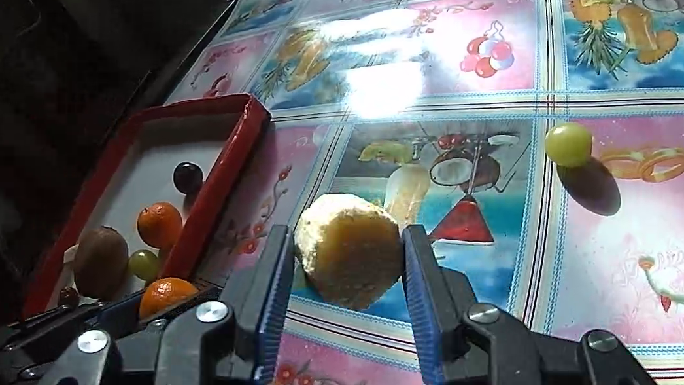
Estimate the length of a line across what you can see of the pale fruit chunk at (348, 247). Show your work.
True size ~ 3.0 cm
Edge pixels: (309, 284), (386, 212)
Apparent size = sqrt((386 - 309)**2 + (284 - 212)**2) = 105 px
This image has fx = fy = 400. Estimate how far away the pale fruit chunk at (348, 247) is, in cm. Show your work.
Depth = focal length * true size / apparent size = 400 * 3.0 / 105 = 11.4 cm
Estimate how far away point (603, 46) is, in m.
0.221
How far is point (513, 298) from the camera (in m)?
0.158
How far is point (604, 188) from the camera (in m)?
0.168
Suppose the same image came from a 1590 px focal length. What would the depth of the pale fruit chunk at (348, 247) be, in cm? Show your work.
Depth = focal length * true size / apparent size = 1590 * 3.0 / 105 = 45.4 cm
